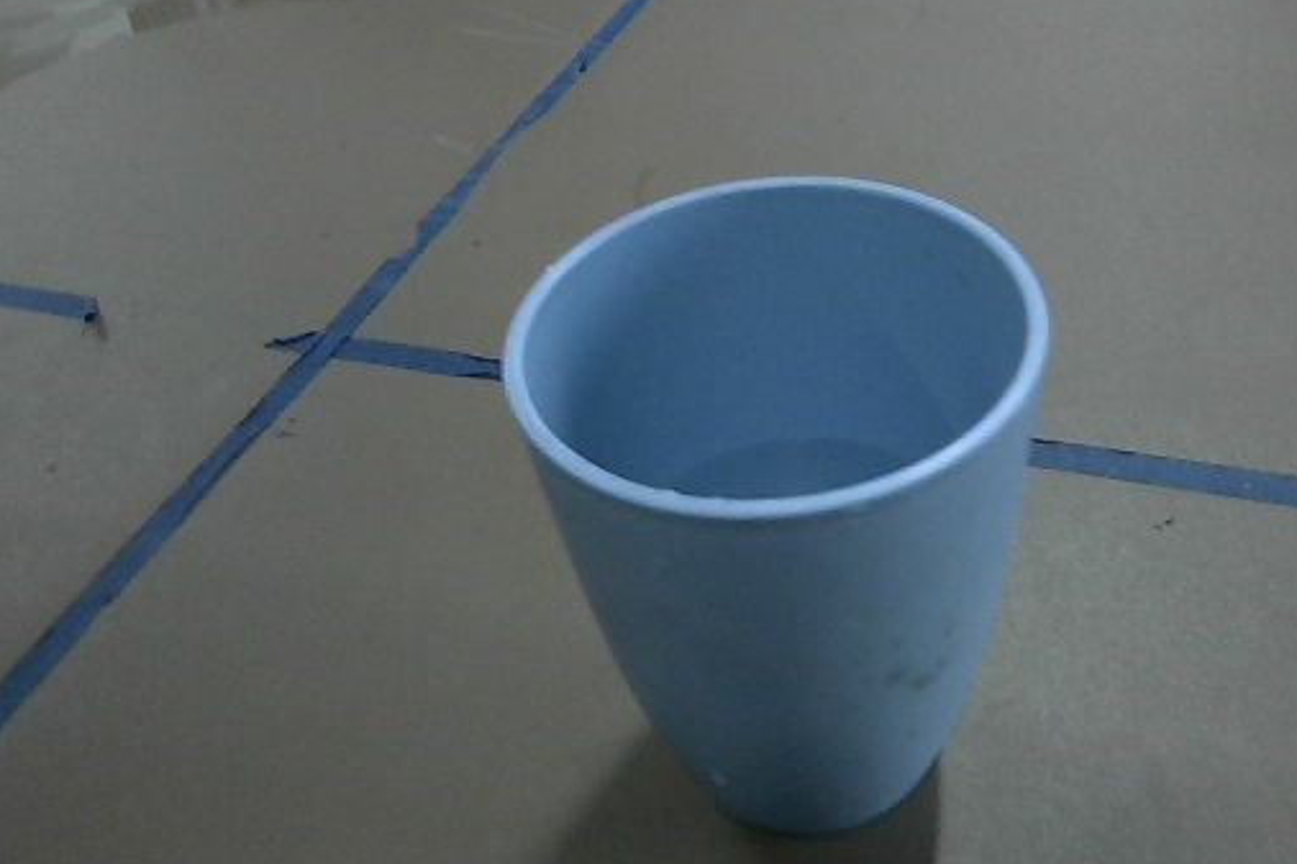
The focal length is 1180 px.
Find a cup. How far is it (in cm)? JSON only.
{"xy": [772, 380], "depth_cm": 22.5}
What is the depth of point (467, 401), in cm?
33.0
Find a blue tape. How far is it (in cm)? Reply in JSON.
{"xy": [324, 344], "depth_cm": 35.3}
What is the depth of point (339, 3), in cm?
53.7
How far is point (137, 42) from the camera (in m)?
0.524
